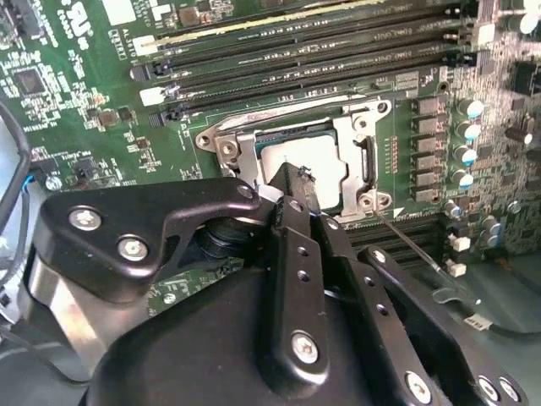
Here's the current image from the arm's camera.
(1) Is the cpu near <308, 161> less than 40 cm away from where the picture was taken?
Solution: Yes.
(2) Is the surface at <425, 236> located more distant from the camera compared to the surface at <413, 144>?
Solution: Yes.
(3) Please tell me whether the thin lever rod near <413, 244> or the surface at <402, 104> is farther from the camera.
Solution: thin lever rod near <413, 244>
(4) What's the camera depth reading for the surface at <445, 201> in cm? Just the number.
Solution: 20.6
(5) Tell me how far into the scene the surface at <328, 364> sits, measured from the camera. Measure in cm. Just the number.
Solution: 6.2
(6) Find the distance between the surface at <454, 104> and the camera. Measure in cm. Just the number.
Solution: 17.8
